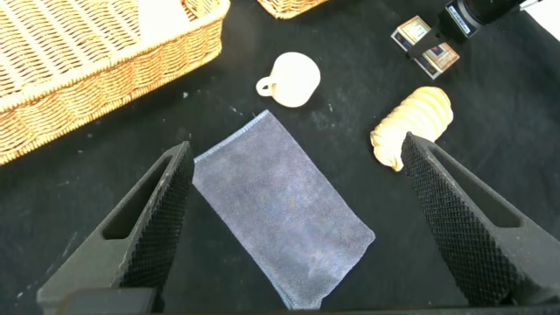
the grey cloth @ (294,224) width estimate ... 4.4 inches
